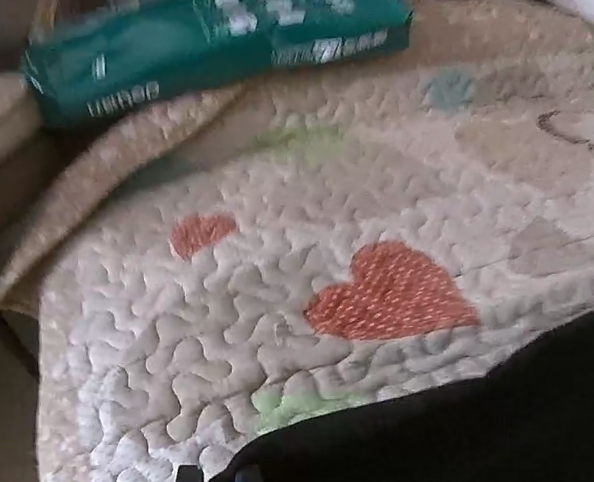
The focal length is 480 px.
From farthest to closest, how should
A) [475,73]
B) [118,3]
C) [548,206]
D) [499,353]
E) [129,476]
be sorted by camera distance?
1. [118,3]
2. [475,73]
3. [548,206]
4. [499,353]
5. [129,476]

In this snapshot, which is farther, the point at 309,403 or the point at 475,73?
the point at 475,73

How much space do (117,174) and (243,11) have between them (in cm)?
18.2

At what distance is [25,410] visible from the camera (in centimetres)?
59.8

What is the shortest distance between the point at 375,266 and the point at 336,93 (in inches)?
7.86

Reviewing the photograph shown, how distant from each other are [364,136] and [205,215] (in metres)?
0.15

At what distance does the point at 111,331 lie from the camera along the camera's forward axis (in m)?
0.27

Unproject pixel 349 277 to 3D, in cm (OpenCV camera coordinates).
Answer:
(3.1, 2.1, 28.7)

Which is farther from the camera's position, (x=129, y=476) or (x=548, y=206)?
(x=548, y=206)

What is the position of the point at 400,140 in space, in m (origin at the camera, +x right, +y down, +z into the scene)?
(0.086, -0.085, 0.391)

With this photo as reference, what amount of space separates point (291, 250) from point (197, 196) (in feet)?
0.32

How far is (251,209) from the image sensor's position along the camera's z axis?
13.27 inches

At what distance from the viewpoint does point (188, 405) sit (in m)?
0.23

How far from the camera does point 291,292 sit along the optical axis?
0.28 meters

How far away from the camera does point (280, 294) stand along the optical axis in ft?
0.92

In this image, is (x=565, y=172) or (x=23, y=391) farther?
(x=23, y=391)

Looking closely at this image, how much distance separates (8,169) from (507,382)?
375 millimetres

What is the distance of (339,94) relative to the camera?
42.6cm

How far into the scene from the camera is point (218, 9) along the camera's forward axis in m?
0.40

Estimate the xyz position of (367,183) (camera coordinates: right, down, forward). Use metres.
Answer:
(0.051, -0.043, 0.350)

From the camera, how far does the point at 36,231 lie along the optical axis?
0.34 metres

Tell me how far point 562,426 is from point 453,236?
186 millimetres

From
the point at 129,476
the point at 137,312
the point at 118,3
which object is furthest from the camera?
the point at 118,3
